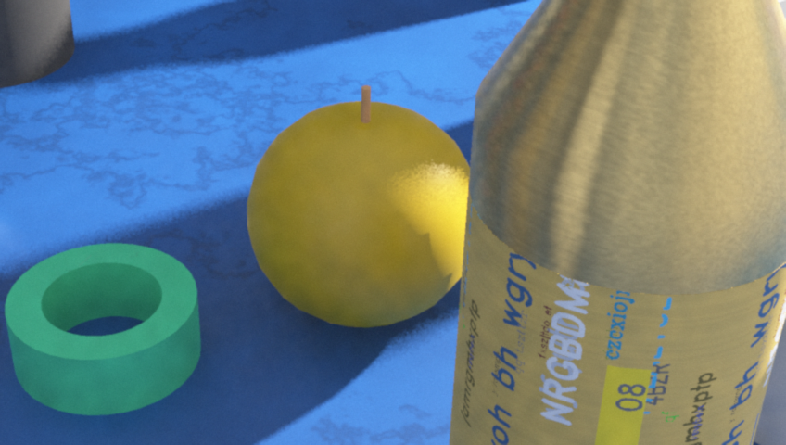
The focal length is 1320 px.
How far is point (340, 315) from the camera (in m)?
0.356
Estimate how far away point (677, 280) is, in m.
0.223
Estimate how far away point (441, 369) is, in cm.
36.4
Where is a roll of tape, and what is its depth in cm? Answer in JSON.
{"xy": [108, 360], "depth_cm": 33.5}
